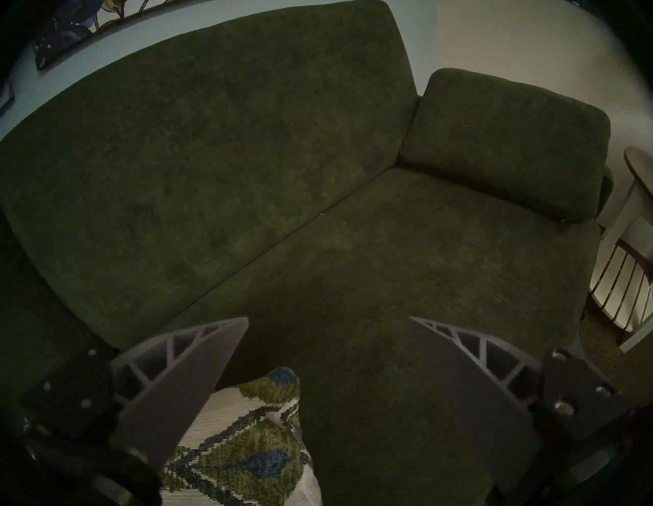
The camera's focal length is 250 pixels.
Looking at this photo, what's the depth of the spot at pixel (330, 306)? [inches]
16.5 inches

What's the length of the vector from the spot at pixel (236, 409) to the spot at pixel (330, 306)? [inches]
10.0 inches

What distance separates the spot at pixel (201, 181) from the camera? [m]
0.401 meters

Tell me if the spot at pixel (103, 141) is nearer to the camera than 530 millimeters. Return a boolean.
true

